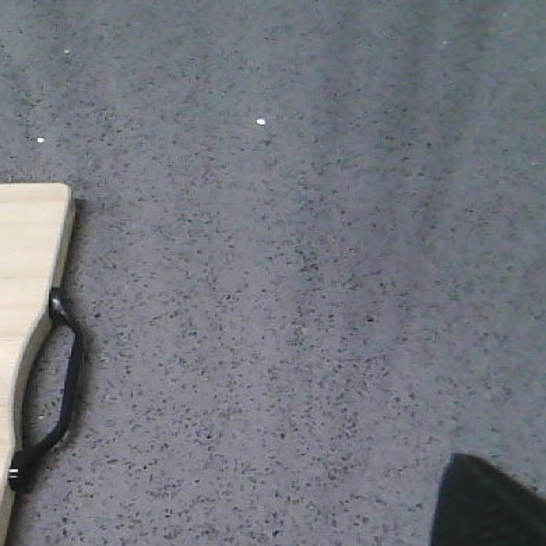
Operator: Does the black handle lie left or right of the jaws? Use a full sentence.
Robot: Relative to the gripper, the black handle is on the left.
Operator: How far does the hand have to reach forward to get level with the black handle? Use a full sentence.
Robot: Measured along the approach axis, the fingertips are short of the black handle by 17.0 centimeters.
